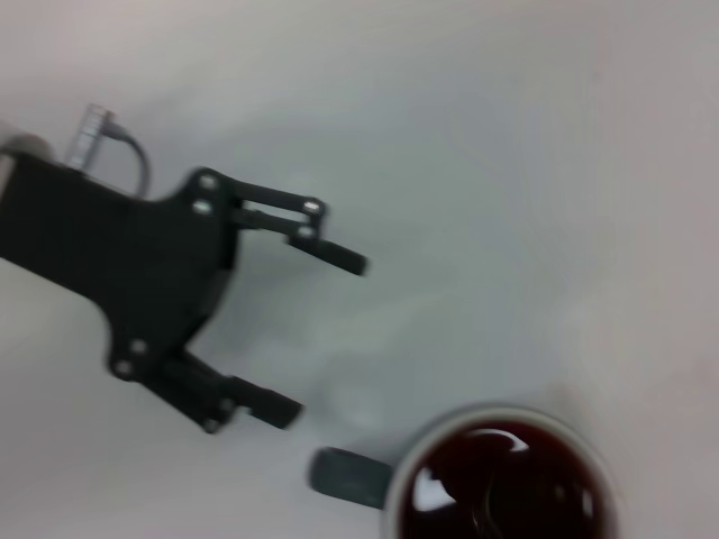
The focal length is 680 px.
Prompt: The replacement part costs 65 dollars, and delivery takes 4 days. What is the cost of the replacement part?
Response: 65 dollars

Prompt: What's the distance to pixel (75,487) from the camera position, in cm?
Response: The camera is 33.8 cm from pixel (75,487).

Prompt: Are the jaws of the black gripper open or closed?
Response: The jaws are open.

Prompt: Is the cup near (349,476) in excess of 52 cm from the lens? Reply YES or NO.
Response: NO

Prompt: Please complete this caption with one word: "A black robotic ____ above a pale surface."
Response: Gripper

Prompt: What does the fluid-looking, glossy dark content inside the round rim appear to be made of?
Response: A dark reddish-brown liquid

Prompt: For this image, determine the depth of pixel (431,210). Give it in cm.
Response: About 35.7 cm from the camera.

